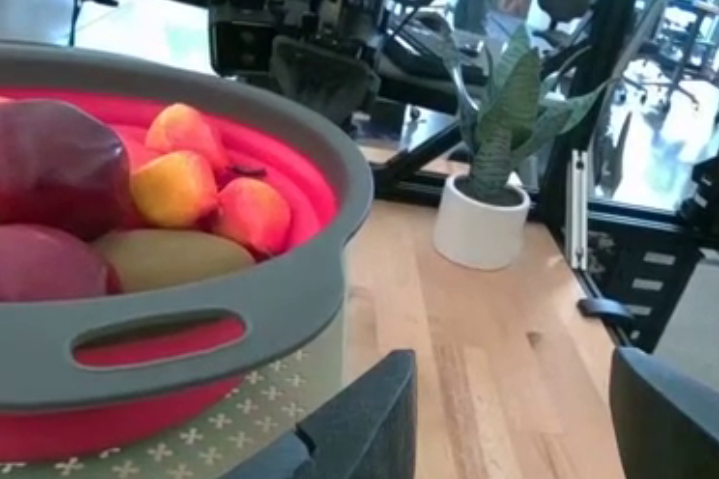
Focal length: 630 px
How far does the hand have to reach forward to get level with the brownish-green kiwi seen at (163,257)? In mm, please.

It's 97mm.

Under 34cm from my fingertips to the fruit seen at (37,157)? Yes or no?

Yes.

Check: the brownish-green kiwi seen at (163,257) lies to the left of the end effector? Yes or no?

Yes.

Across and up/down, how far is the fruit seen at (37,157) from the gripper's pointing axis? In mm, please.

Move 132mm left and 22mm up.

